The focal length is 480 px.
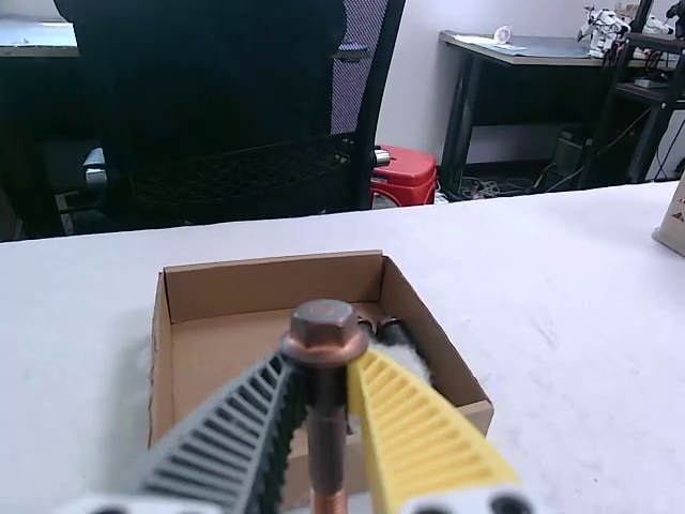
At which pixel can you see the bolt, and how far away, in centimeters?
(321, 327), 10.4 centimeters

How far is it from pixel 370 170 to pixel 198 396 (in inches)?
25.35

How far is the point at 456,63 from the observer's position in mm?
1881

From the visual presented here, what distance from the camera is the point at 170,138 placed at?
68.4cm

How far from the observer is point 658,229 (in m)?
0.488

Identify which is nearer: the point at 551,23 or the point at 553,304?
the point at 553,304

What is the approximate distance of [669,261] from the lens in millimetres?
457

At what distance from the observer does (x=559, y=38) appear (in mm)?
1906

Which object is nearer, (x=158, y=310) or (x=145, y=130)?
(x=158, y=310)

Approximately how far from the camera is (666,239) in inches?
18.76

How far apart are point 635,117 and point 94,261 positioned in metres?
1.924

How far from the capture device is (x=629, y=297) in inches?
15.72

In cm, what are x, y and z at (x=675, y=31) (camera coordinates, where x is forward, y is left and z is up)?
(132.2, -91.7, 62.5)

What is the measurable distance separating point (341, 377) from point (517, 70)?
2.009 meters

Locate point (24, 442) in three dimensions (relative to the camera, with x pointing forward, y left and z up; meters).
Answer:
(0.247, 0.164, -0.094)

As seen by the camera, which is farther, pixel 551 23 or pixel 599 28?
pixel 551 23

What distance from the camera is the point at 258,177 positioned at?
760 millimetres

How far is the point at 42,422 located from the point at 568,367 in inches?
12.47
